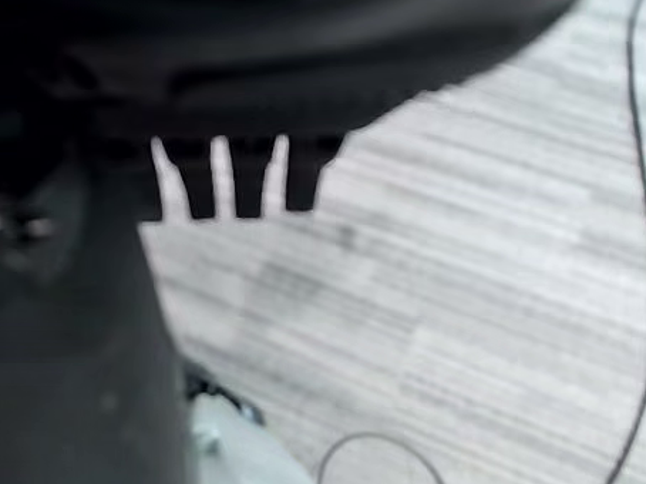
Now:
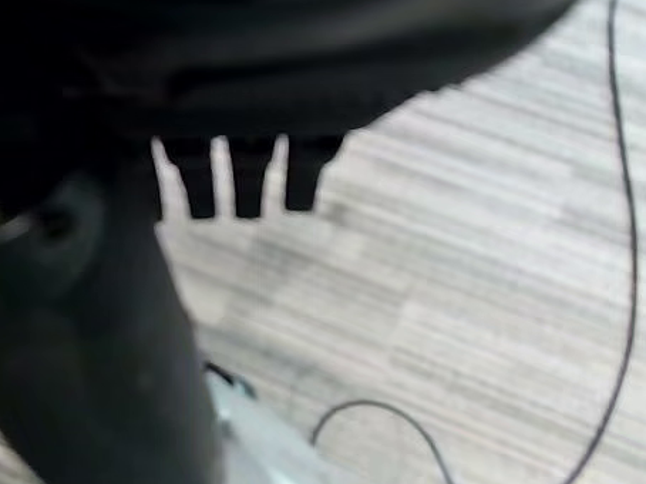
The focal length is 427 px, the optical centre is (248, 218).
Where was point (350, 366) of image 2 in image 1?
[361, 392]
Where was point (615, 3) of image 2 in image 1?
[634, 22]
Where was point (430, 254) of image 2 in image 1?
[442, 278]
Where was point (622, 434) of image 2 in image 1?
[643, 466]
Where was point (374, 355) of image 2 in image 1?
[385, 381]
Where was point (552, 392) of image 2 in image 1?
[570, 422]
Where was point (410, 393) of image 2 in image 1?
[421, 421]
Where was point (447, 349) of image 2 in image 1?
[460, 376]
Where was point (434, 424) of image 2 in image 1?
[446, 454]
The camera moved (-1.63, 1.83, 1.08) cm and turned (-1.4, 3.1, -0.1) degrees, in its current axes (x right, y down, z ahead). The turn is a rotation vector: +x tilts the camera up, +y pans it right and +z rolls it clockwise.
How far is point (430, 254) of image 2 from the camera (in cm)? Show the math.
Match in image 1: (442, 278)
Lens distortion: small
With the camera's turn undone = (442, 278) rotated by (1.4, -3.1, 0.1) degrees = (414, 266)
Disparity in x = 414 - 430 = -16 px
Pixels from centre = 414 - 248 = 166 px
Depth = (focal length * move right - pixels from centre * move ahead) / disparity = (427 * (-1.63) - 166 * 1.08) / (-16) = (-696.01 - 179.28) / (-16) = -875.29 / (-16) = 54.7 cm
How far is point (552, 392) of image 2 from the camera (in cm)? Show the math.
Match in image 1: (570, 422)
Lens distortion: small
With the camera's turn undone = (570, 422) rotated by (1.4, -3.1, 0.1) degrees = (532, 402)
Disparity in x = 532 - 552 = -20 px
Pixels from centre = 532 - 248 = 284 px
Depth = (focal length * move right - pixels from centre * move ahead) / disparity = (427 * (-1.63) - 284 * 1.08) / (-20) = (-696.01 - 306.72) / (-20) = -1002.73 / (-20) = 50.1 cm
